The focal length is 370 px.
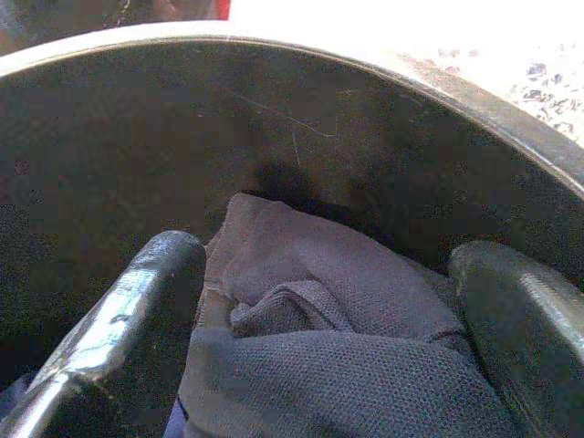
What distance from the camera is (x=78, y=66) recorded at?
0.421 feet

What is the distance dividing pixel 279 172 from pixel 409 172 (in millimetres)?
63

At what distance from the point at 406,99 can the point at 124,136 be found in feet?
0.395

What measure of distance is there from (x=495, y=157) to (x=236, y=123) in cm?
9.4

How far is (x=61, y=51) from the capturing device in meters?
0.126

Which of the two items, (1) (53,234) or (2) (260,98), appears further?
(1) (53,234)

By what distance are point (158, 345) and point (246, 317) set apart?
0.192ft

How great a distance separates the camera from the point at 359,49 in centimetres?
9.8

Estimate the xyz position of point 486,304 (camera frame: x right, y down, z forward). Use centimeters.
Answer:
(4.3, 1.9, 8.4)

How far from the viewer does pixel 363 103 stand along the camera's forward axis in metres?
0.107

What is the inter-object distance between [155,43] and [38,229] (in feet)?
0.421

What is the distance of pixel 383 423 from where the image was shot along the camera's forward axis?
7.4 centimetres

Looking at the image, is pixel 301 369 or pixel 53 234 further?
pixel 53 234

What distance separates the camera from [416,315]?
0.309 feet

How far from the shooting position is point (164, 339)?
2.76 inches

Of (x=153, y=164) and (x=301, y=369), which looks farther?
(x=153, y=164)

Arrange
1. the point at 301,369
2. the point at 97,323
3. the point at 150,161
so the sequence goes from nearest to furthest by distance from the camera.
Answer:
the point at 97,323, the point at 301,369, the point at 150,161

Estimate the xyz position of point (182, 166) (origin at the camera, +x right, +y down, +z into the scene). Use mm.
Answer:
(-54, -25, 178)

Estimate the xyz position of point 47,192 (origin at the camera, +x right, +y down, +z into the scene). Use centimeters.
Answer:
(-11.9, -1.3, 17.7)

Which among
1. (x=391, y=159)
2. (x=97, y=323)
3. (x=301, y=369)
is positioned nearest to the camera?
(x=97, y=323)

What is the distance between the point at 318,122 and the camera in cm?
12.7

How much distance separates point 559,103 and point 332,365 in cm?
11.0

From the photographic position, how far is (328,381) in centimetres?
8.3
